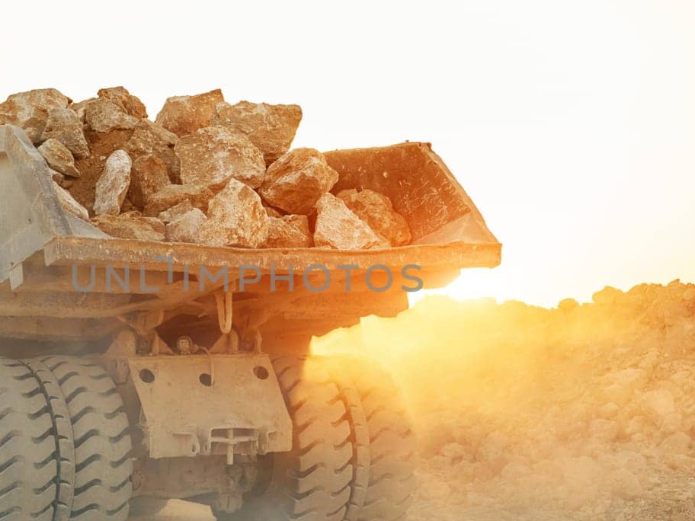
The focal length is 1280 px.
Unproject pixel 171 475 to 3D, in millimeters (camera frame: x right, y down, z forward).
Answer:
(-1093, 1336, 7853)

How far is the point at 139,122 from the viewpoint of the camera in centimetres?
839

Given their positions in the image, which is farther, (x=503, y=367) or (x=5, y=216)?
(x=503, y=367)

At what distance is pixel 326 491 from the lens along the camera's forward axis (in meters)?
8.19

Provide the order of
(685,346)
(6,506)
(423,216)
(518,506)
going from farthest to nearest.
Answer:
(685,346), (518,506), (423,216), (6,506)

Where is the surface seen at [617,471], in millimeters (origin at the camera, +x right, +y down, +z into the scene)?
(2314, 1819, 11180)

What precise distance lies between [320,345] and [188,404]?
324 centimetres

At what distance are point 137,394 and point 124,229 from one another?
0.97m

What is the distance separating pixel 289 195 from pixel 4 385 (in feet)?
6.96

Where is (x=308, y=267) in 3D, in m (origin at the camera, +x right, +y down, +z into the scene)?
(-0.23, 0.04, 7.35)

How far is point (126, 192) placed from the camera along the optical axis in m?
7.92

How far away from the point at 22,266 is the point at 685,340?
8366mm

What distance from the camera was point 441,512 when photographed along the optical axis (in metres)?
10.9

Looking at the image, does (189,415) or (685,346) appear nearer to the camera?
(189,415)

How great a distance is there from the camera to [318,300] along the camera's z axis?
831 cm

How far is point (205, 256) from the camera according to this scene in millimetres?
7027

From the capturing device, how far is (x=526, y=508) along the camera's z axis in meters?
10.9

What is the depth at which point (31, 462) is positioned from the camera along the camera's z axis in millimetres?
7082

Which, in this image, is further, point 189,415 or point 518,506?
point 518,506

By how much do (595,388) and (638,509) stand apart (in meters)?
2.68

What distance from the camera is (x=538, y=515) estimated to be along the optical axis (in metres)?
10.7

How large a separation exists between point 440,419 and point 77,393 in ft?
21.0

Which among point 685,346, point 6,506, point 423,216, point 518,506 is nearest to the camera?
point 6,506
